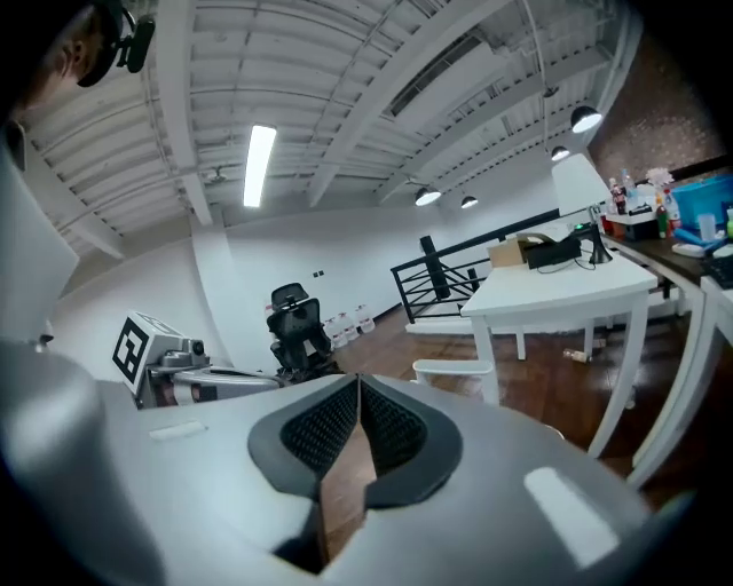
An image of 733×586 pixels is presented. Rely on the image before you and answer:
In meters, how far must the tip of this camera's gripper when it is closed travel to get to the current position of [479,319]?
0.57

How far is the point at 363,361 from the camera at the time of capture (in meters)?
2.17

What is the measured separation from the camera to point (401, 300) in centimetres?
421.3

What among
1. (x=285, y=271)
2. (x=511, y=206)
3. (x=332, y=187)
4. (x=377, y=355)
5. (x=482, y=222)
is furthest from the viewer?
(x=482, y=222)

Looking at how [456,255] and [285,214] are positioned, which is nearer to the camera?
[285,214]

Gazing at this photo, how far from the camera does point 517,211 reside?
12.467 feet

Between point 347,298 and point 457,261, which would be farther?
point 457,261

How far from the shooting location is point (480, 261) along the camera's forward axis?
4.795 feet

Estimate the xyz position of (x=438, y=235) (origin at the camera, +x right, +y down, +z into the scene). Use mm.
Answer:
(2562, -1852, 5475)

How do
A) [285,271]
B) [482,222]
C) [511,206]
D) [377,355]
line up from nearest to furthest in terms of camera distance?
[377,355]
[285,271]
[511,206]
[482,222]

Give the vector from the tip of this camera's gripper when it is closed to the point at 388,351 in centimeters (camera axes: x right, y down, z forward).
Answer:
(34.5, 76.0, 205.2)

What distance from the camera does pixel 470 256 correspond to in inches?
181.89

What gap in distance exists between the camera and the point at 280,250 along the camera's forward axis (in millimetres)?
2824

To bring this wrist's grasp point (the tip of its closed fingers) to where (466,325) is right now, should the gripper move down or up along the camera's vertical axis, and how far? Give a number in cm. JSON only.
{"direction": "down", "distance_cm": 35.5}

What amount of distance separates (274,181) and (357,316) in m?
2.85

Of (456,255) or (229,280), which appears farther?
(456,255)

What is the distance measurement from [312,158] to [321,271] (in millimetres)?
1951

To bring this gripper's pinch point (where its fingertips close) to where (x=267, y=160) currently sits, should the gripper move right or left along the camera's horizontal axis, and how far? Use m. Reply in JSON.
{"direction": "left", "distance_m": 0.904}

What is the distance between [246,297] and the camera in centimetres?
246.2

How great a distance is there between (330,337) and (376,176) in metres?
3.50

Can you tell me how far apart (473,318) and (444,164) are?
15.804 feet

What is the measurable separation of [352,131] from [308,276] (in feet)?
7.74

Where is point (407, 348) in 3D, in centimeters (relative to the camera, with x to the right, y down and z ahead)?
(55.0, 73.4, 204.6)

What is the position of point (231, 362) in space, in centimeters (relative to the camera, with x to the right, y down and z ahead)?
(-206.4, 115.1, 223.0)

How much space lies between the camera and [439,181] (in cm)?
444.6

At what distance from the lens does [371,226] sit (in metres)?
3.99

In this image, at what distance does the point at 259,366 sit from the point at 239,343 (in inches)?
17.90
